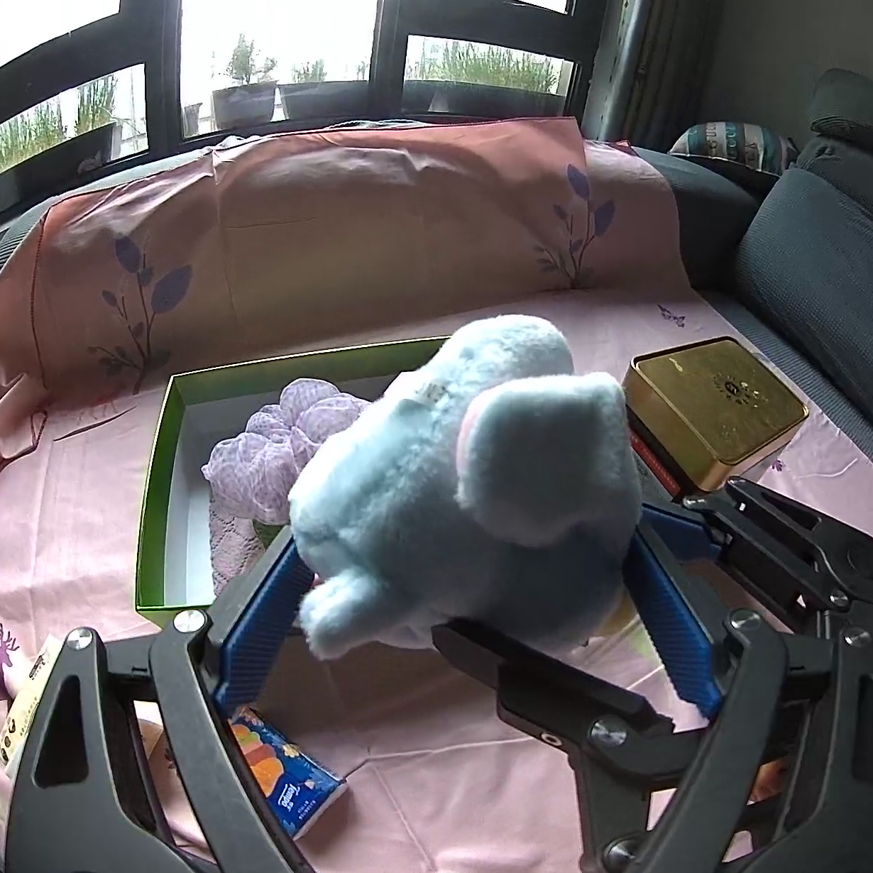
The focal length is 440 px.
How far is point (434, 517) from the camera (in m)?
0.090
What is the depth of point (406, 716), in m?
0.218
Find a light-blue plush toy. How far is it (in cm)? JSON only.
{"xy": [480, 493], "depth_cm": 8.8}
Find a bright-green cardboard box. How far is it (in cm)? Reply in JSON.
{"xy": [208, 407], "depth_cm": 32.9}
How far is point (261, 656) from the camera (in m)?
0.074
